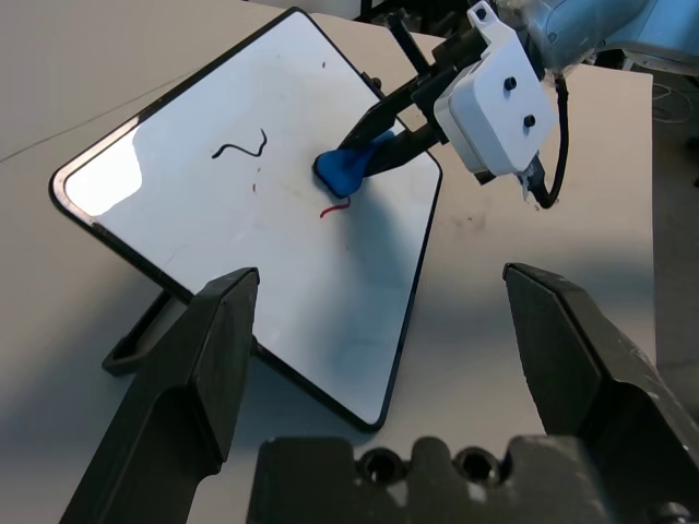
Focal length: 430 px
Looking at this photo, what's the depth of point 638,233? I need it in cm. Roughly is fine. Don't use digits. Thirty-eight centimetres.
For this image, determine the depth of point 424,492. I need it in cm. Roughly is fine. Don't use digits. Five centimetres.
Please verify whether the lens is less than 60 centimetres from point 459,252. Yes.
Next, the distance between point 532,407 and point 424,492. I need it in cm. Roughly is fine. Don't use digits. Twenty-three centimetres.
Depth estimate for point 336,163, please. I need it in cm. Roughly is fine. Don't use digits. Twenty-nine centimetres.
Is point 585,306 further away from the camera than point 341,504? Yes.
At what distance from the camera does point 532,407 appear? I need it in cm. Roughly is fine. Don't use digits. Twenty-five centimetres.
